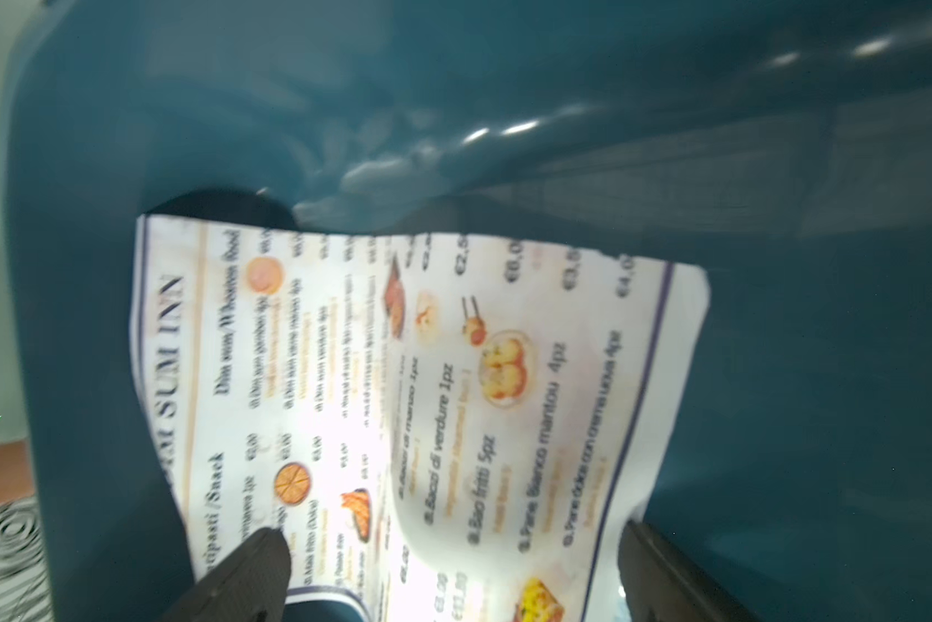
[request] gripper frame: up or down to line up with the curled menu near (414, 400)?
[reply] up
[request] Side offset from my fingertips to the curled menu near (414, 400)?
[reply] left: 0.012 meters
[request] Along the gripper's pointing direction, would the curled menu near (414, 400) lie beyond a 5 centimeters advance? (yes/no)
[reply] no
